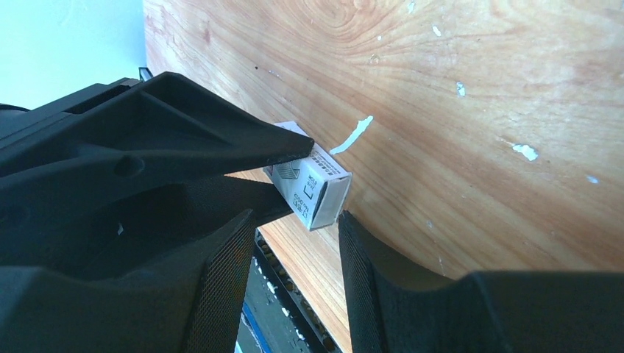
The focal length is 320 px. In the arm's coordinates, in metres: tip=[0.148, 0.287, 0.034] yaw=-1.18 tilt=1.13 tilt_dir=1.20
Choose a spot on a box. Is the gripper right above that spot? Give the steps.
Box: at (310, 179)
Spot straight below the gripper: (333, 208)
Gap right in the image ≈ 0.004 m
Gap up in the image ≈ 0.017 m
Image right, in the arm's axes = (cos(yaw), sin(yaw)) = (cos(-1.18), sin(-1.18)) = (0.381, -0.925)
Image up, in the arm's axes = (-sin(yaw), cos(yaw)) = (0.925, 0.381)
Move = gap right × image right + gap up × image up = 0.004 × (0.381, -0.925) + 0.017 × (0.925, 0.381) = (0.017, 0.003) m
Target = tip + move = (0.148, 0.287) + (0.017, 0.003) = (0.165, 0.290) m
Length of the move = √(0.017² + 0.003²) = 0.017 m
Lined up (within 0.02 m)? 0.017 < 0.02, so yes
